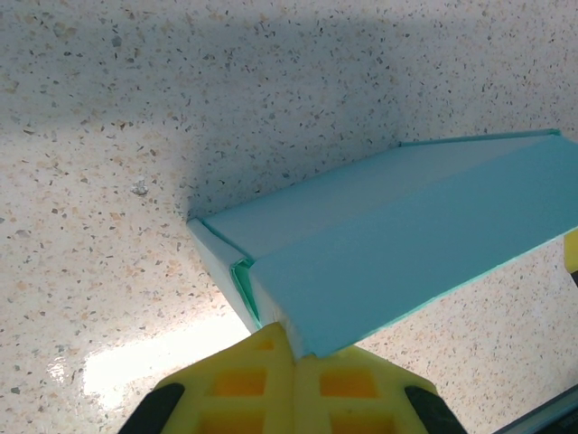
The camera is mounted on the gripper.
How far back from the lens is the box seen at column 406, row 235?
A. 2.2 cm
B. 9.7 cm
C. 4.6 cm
B
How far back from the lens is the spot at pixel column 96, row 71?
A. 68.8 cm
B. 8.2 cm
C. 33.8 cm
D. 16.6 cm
D
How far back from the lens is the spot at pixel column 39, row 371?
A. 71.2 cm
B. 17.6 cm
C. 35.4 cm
B
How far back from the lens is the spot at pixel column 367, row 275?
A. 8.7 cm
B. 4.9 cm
A
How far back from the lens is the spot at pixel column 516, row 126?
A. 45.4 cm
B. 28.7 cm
B
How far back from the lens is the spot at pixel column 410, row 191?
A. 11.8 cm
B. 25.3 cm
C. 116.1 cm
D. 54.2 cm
A
